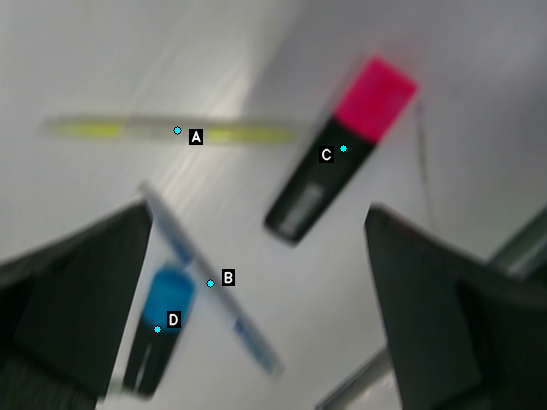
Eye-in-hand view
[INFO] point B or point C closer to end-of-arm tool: point C
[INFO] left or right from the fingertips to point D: left
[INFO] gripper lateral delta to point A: 1.8 in to the left
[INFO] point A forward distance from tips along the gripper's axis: 3.0 in
